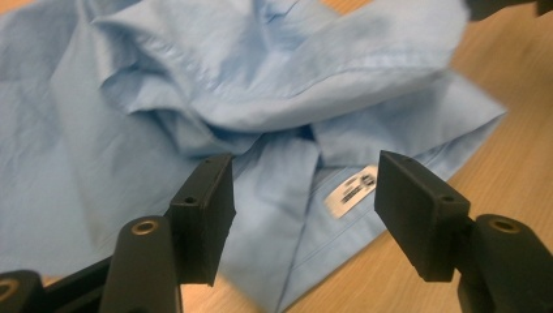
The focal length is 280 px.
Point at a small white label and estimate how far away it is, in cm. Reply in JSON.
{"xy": [358, 185], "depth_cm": 14.9}
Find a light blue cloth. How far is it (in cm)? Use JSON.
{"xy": [150, 84], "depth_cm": 13.1}
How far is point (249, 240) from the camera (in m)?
0.133
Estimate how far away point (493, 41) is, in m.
0.216
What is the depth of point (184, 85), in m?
0.126
